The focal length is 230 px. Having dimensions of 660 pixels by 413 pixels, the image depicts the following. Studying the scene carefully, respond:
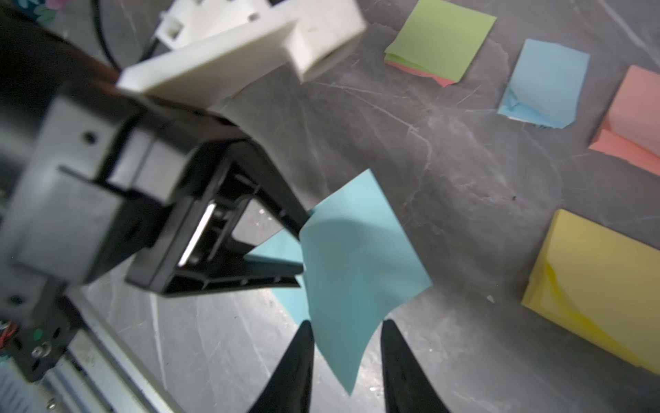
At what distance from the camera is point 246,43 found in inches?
3.17

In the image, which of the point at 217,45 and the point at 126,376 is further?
the point at 126,376

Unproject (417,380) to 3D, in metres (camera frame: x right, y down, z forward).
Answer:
(0.021, 0.046, 0.065)

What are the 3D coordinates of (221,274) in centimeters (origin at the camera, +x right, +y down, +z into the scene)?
(-5.3, 3.0, 10.2)

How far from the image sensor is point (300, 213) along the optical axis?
113mm

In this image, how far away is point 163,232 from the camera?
8.6 centimetres

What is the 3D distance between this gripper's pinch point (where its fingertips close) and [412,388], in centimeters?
3.8

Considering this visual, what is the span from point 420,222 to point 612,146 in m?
0.153

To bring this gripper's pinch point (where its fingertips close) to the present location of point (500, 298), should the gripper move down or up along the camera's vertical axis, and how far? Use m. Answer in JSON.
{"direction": "down", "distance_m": 0.020}

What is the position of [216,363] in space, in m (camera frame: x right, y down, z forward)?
(-0.116, 0.141, 0.216)

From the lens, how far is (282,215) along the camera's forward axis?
0.109 metres

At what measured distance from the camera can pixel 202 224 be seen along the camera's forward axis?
0.291ft

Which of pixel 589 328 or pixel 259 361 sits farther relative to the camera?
pixel 259 361

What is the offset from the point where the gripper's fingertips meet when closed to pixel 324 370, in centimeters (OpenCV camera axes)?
(-1.4, 8.4, 10.2)

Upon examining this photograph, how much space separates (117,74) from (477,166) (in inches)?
8.97

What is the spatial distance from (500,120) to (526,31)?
84 mm

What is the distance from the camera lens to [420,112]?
217 millimetres

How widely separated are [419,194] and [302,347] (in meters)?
0.160

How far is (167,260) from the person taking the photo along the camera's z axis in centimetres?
8.8

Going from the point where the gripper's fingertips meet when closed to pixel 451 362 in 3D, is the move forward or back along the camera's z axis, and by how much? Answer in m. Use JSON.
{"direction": "forward", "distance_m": 0.086}

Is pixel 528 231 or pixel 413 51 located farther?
pixel 413 51

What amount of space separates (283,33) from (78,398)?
0.377 meters

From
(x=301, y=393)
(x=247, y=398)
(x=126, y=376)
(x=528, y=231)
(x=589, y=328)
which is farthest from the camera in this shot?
(x=126, y=376)

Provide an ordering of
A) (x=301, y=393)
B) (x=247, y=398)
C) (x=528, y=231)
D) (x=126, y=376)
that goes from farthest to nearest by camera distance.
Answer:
(x=126, y=376), (x=247, y=398), (x=528, y=231), (x=301, y=393)

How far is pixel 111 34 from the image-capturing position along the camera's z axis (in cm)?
31.5

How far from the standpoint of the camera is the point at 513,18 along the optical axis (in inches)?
8.46

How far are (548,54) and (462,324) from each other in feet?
0.743
